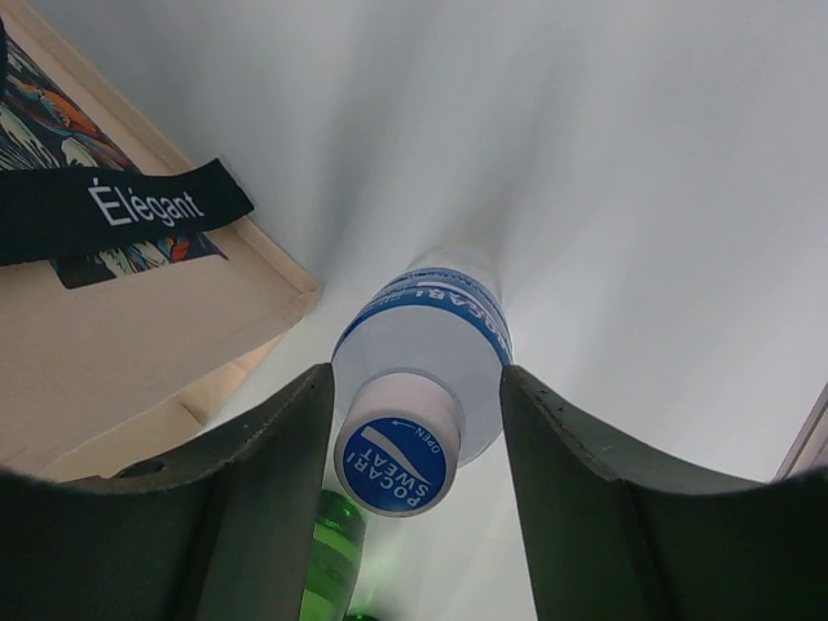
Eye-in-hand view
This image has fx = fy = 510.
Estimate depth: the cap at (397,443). Around 118 mm
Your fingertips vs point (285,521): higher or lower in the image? Higher
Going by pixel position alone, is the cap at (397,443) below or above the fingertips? Below
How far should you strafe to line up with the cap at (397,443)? Left 4 mm
